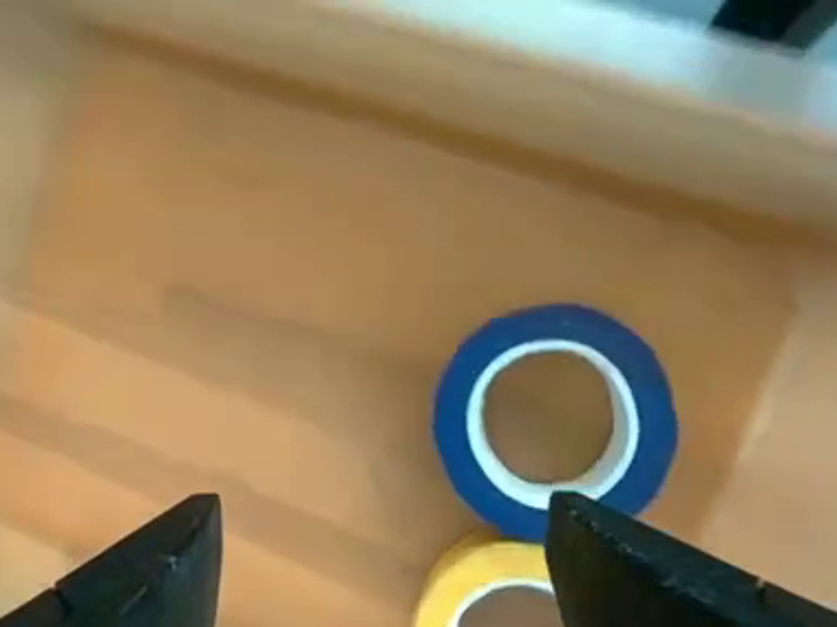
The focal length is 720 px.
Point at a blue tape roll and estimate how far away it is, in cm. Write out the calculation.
Location: (562, 327)
Opposite edges: (441, 452), (667, 385)
Size in pixels = √((667 - 441)² + (452 - 385)²) = 236 px
Actual size ≈ 6.0 cm
Distance from the camera = focal length × actual size / size in pixels = 720 × 6.0 / 236 = 18.3 cm
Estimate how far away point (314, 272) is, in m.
0.224
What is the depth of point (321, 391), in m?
0.227
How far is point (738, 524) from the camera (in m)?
0.199
